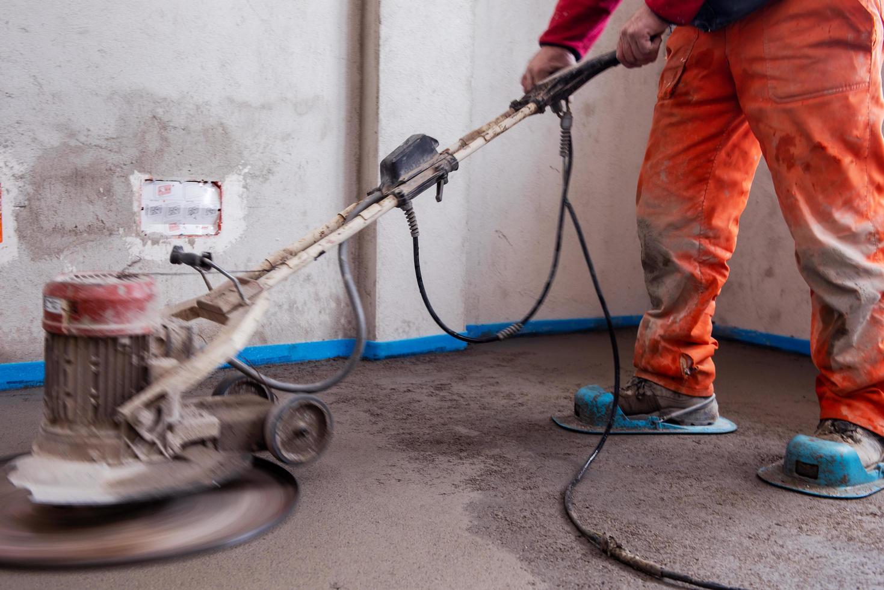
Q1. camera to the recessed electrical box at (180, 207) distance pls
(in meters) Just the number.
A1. 2.79

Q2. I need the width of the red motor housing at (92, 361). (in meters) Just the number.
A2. 0.17

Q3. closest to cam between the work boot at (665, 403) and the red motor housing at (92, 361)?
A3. red motor housing

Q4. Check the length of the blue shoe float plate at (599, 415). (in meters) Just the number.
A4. 0.41

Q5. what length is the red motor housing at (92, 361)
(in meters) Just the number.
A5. 0.32

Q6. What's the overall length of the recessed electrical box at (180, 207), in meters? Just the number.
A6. 0.20

